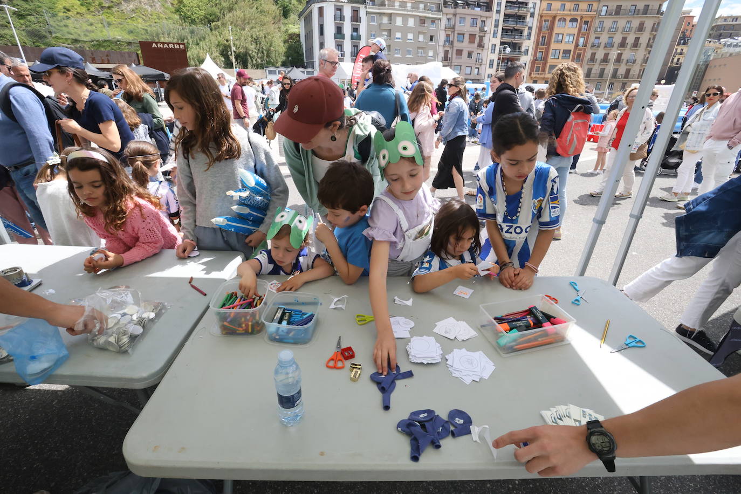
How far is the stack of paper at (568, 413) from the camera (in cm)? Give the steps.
Edges: (540, 413), (604, 417)
Real span parallel to the image plane: about 16.9 cm
Span in pixels = sqrt((604 - 540)^2 + (417 - 413)^2) = 64 px
Focal length: about 340 px
Depth = focal length * real span / span in pixels = 340 * 16.9 / 64 = 89.8 cm
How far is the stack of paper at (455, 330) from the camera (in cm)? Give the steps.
Edges: (435, 323), (476, 336)
Real span parallel to the image plane: about 15.4 cm
Span in pixels = sqrt((476 - 435)^2 + (336 - 323)^2) = 43 px
Depth = focal length * real span / span in pixels = 340 * 15.4 / 43 = 121.8 cm
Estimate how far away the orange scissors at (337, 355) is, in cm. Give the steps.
Edges: (339, 336), (339, 369)
Real span parallel to the image plane: about 10.6 cm
Span in pixels = 369 - 336 = 33 px
Depth = focal length * real span / span in pixels = 340 * 10.6 / 33 = 109.2 cm
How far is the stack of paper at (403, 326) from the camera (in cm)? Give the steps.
Edges: (391, 324), (414, 324)
Real span parallel to the image plane: about 8.6 cm
Span in pixels = 414 - 391 = 23 px
Depth = focal length * real span / span in pixels = 340 * 8.6 / 23 = 127.1 cm
